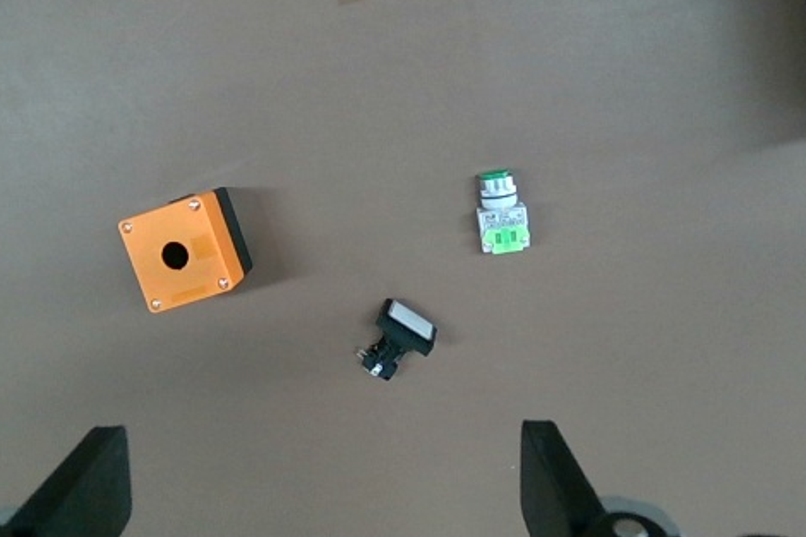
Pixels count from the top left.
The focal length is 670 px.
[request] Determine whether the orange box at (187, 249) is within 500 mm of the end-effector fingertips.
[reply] yes
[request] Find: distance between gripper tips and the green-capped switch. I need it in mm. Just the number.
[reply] 377
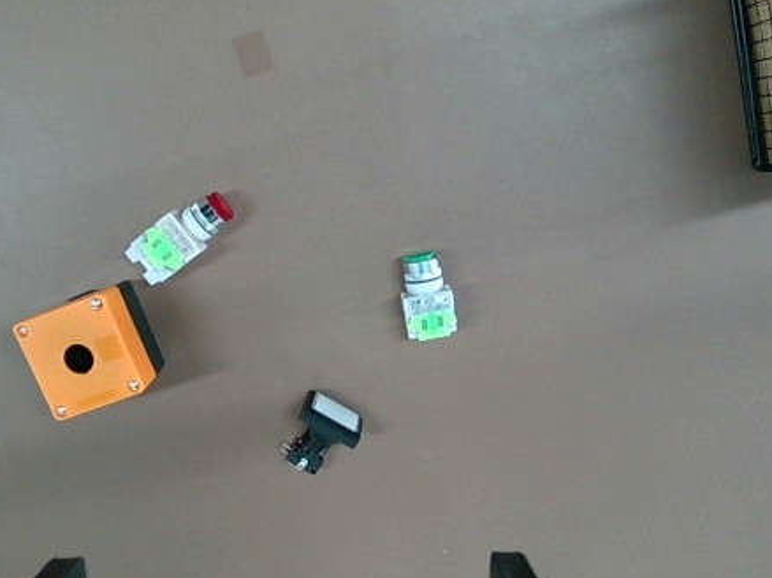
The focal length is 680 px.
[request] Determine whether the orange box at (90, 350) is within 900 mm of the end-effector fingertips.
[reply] yes
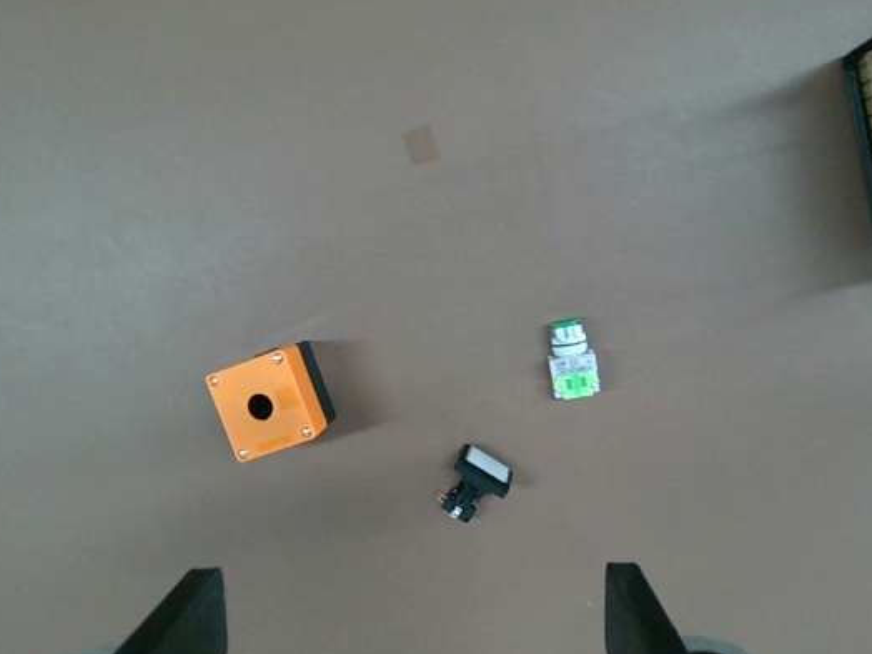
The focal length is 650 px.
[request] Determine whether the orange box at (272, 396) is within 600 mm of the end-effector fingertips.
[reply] yes
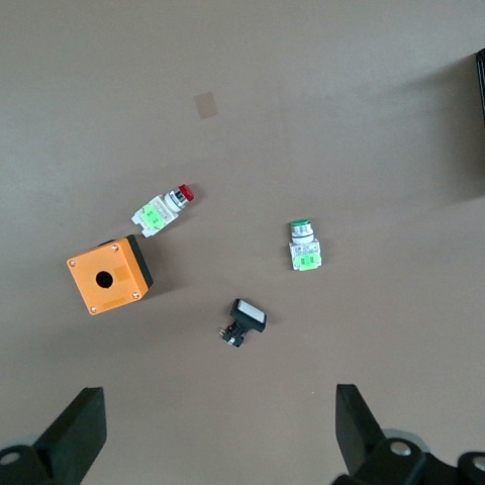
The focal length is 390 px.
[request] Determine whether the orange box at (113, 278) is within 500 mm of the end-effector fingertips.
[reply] yes
